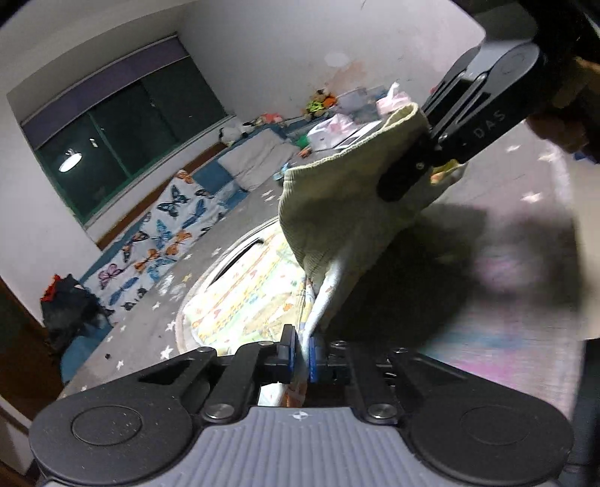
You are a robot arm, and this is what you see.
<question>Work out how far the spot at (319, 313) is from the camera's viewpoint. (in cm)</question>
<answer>13.7 cm or so.</answer>
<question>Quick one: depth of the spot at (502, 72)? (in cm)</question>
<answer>It's roughly 8.9 cm from the lens.</answer>
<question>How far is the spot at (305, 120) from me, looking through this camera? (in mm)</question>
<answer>About 2219 mm from the camera.</answer>
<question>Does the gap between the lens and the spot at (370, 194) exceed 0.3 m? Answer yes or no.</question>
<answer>no</answer>
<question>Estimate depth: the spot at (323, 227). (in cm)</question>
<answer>The depth is 15.2 cm.</answer>
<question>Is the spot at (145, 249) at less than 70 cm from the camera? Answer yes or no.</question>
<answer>no</answer>
